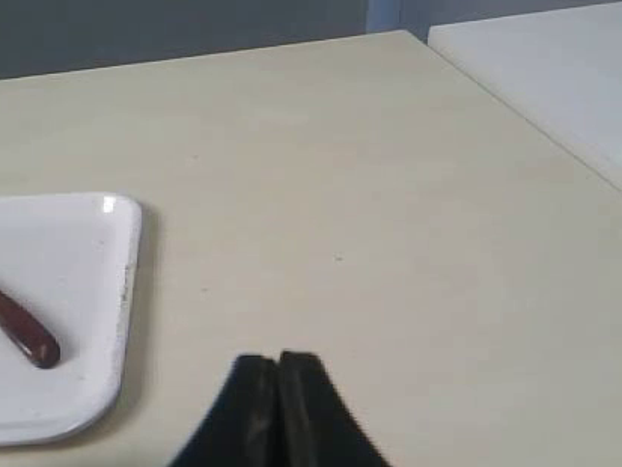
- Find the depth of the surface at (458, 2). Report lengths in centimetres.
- about 97.8 centimetres
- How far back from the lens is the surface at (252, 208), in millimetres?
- about 471 millimetres
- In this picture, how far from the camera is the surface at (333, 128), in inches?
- about 22.0 inches
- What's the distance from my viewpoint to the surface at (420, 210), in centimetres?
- about 47.2 centimetres
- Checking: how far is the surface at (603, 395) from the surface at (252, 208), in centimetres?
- about 22.7 centimetres
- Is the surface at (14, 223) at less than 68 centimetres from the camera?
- yes
